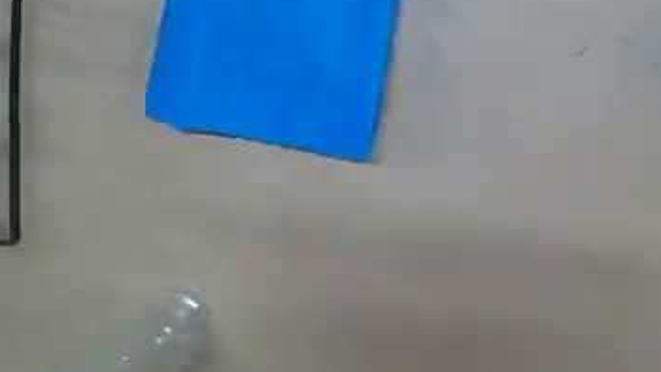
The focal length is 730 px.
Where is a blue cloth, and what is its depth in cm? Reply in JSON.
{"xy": [276, 31], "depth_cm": 56.8}
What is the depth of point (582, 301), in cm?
62.9
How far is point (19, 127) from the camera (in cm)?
62.1
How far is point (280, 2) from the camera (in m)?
0.566
